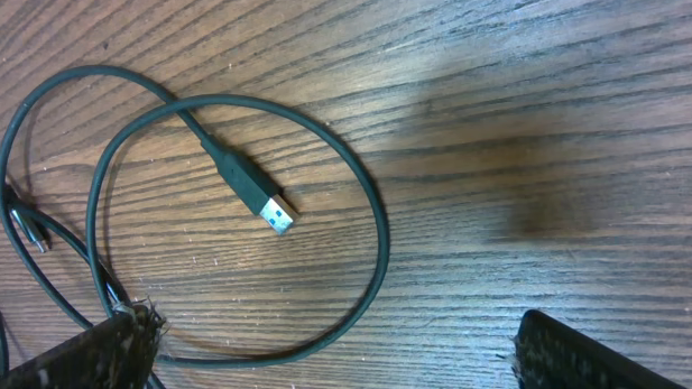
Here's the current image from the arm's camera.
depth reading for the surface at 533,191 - 11.7 centimeters
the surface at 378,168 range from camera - 13.2 centimeters
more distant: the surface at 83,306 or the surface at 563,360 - The surface at 83,306
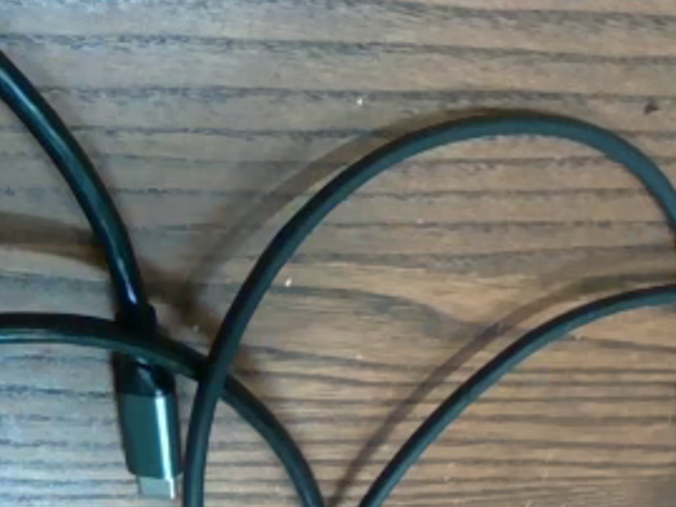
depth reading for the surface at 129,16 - 12.4 centimeters
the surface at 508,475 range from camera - 20.7 centimeters
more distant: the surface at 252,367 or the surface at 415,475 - The surface at 415,475
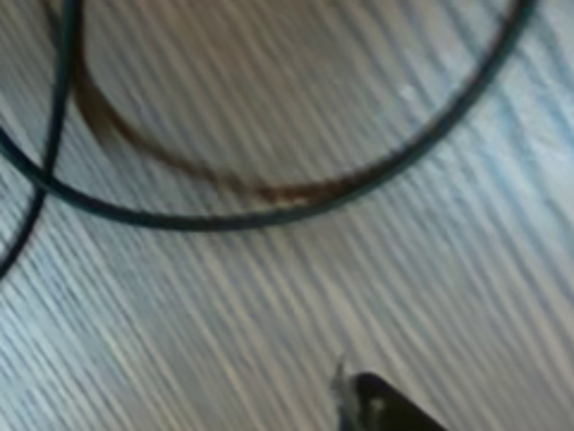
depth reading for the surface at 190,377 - 19.0 centimeters
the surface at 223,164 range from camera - 17.1 centimeters
